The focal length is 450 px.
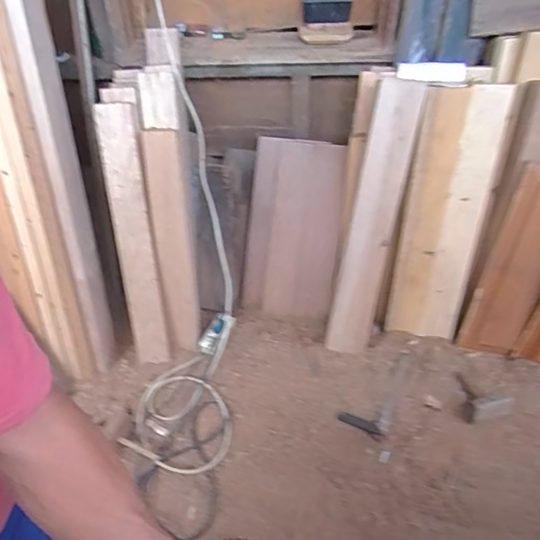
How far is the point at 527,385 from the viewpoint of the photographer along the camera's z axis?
1364 mm

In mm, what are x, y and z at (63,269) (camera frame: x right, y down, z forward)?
(-538, -1, 1144)

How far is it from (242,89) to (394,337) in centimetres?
91.5

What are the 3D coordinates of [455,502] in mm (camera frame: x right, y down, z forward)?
(458, 576, 1151)

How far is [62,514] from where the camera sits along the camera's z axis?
36.4 centimetres

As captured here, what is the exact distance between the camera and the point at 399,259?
1344 mm

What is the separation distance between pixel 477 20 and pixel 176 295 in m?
1.109

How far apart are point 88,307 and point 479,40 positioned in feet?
4.278

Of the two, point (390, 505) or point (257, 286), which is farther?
point (257, 286)

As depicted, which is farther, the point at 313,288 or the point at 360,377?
the point at 313,288

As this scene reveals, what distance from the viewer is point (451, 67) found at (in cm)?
117.4

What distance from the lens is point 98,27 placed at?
3.689ft

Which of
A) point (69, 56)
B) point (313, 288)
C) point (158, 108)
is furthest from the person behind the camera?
point (313, 288)

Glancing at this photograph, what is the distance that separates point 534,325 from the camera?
1.357m

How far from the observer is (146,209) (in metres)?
1.170

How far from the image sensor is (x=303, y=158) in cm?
134.0

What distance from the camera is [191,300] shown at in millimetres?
1328

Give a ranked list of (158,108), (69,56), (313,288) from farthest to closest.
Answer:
(313,288) > (69,56) > (158,108)

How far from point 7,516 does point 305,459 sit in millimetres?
841

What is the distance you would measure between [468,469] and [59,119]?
134.3cm

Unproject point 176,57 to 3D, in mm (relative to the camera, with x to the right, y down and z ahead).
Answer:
(-245, -557, 1148)

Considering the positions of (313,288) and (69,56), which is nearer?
(69,56)

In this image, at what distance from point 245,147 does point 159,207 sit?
41.8cm
